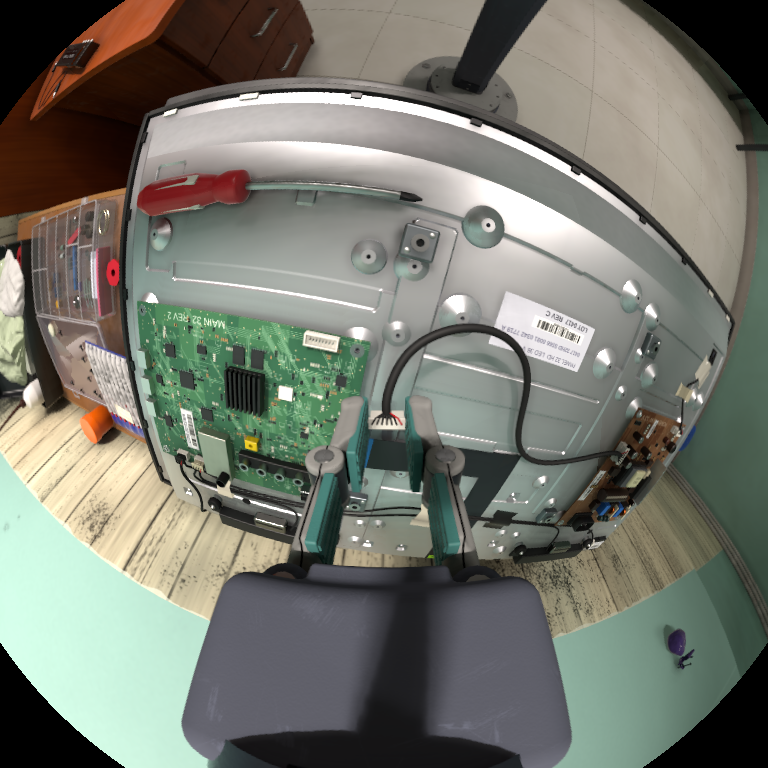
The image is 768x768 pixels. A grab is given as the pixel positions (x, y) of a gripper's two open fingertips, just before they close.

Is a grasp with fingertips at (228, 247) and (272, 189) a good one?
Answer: No

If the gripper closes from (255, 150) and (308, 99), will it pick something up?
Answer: No

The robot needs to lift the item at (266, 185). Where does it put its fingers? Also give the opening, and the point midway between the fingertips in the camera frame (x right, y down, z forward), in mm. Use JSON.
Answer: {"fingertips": [[254, 221], [265, 156]], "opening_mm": 42, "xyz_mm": [-73, -115, 124]}

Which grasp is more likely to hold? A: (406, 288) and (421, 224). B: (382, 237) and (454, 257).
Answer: B

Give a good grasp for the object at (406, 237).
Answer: [[379, 242], [450, 264]]

